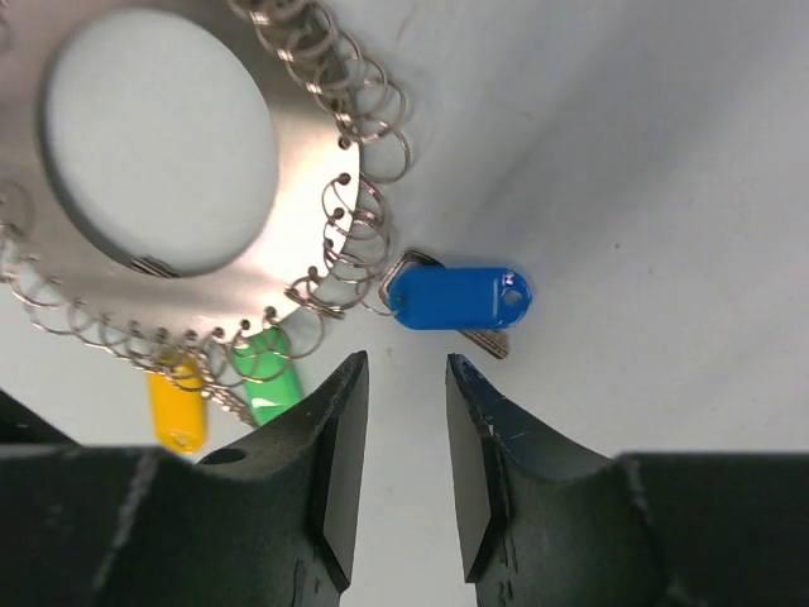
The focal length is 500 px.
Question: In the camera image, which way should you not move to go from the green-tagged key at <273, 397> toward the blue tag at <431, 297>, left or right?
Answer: Left

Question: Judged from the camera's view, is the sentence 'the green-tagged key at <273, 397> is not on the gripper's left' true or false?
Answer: False

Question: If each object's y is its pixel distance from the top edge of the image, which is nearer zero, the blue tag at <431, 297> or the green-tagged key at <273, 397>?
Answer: The blue tag

